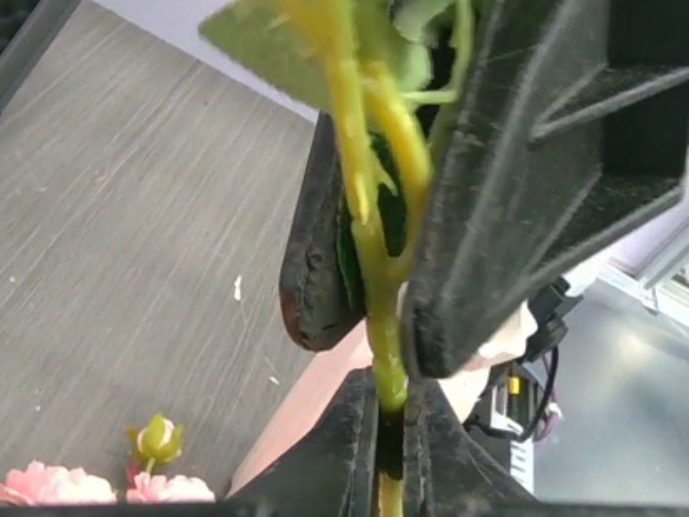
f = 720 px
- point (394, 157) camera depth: 11 cm
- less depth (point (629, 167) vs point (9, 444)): point (629, 167)
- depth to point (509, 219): 10 cm
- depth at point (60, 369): 48 cm
